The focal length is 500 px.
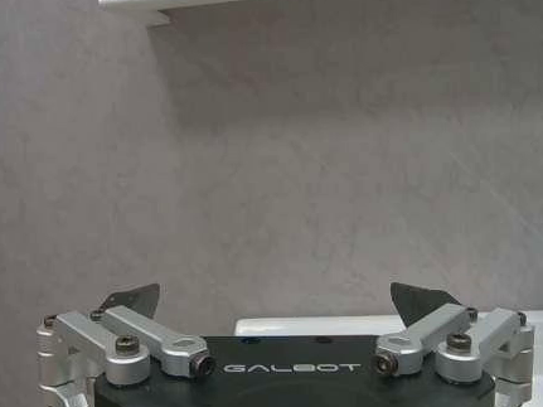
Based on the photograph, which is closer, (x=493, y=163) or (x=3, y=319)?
(x=493, y=163)

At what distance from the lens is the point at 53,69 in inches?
22.88

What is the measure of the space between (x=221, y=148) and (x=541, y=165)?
14.20 inches

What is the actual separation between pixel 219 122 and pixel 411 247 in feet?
0.882

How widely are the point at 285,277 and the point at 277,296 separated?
0.027 metres

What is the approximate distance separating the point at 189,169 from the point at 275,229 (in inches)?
4.99

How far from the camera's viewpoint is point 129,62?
1.873 ft

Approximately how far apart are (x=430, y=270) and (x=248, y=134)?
26.8 cm

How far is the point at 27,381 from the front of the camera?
2.237 feet

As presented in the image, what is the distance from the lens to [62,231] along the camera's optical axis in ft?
2.058

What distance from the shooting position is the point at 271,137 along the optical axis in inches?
22.69

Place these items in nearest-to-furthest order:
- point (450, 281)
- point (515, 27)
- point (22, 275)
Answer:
point (515, 27), point (450, 281), point (22, 275)

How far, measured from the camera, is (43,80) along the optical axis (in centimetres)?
58.5

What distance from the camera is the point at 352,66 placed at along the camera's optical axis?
21.63 inches

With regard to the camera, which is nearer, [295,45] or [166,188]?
[295,45]

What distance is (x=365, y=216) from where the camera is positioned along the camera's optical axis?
1.927ft

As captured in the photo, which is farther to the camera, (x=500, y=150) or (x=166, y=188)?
(x=166, y=188)

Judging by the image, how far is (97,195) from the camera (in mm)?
612

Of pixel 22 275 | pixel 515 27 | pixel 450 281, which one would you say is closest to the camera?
pixel 515 27

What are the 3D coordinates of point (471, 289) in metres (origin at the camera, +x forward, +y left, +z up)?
(0.596, -0.235, -0.100)

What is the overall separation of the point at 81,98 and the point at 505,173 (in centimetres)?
50.4

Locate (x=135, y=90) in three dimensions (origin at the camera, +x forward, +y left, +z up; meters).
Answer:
(0.578, 0.163, 0.136)

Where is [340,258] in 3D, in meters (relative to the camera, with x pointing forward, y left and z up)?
(0.602, -0.082, -0.066)
